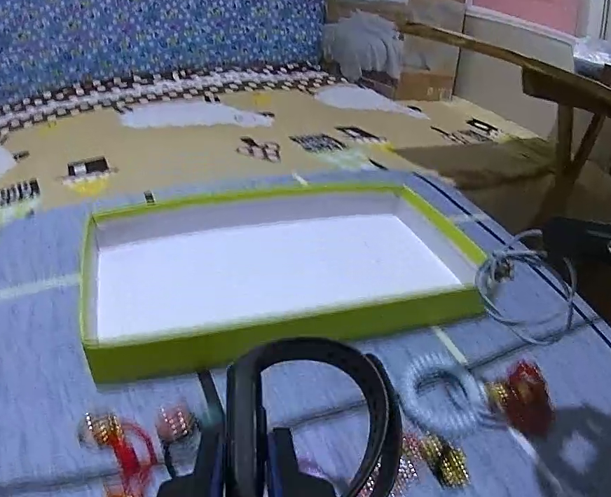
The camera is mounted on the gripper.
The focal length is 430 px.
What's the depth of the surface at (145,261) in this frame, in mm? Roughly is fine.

306 mm

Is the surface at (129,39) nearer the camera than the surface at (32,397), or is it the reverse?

the surface at (32,397)

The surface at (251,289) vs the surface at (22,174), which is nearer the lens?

the surface at (251,289)

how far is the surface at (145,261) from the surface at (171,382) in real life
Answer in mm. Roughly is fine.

121 mm

